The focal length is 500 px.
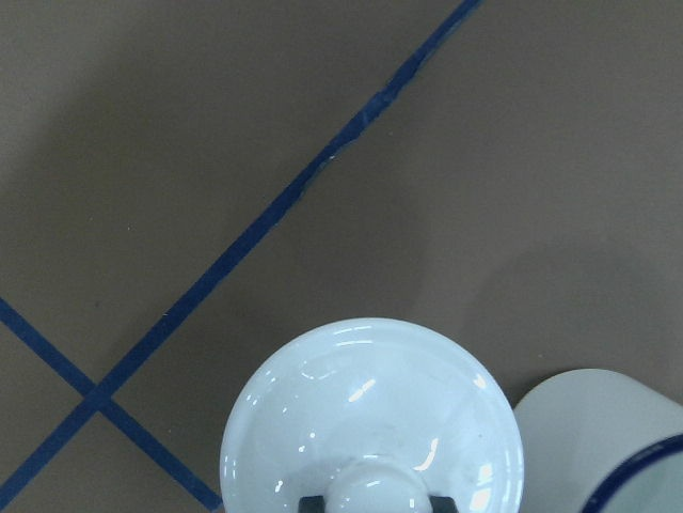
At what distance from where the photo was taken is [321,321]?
0.273 m

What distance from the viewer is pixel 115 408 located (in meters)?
0.277

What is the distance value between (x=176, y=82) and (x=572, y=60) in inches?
8.30

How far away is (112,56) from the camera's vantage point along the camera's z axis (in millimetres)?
263

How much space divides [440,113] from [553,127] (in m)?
0.061

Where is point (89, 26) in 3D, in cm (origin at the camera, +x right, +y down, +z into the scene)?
(-13.4, -12.3, 26.2)

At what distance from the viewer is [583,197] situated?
0.879 ft

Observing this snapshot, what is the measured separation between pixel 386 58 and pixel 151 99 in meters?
0.128

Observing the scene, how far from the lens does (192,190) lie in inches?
10.57

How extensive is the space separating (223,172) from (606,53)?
0.702 feet

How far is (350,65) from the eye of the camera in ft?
0.863

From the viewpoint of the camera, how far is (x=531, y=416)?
25.5 centimetres

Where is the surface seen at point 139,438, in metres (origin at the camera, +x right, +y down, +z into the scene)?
(-0.113, 0.101, 0.277)

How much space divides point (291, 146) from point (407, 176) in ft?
0.210

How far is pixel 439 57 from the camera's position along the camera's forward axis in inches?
10.34

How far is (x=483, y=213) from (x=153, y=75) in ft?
0.630

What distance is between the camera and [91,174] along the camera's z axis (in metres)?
0.268

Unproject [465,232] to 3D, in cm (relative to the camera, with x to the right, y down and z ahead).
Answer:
(6.8, -1.4, 27.0)
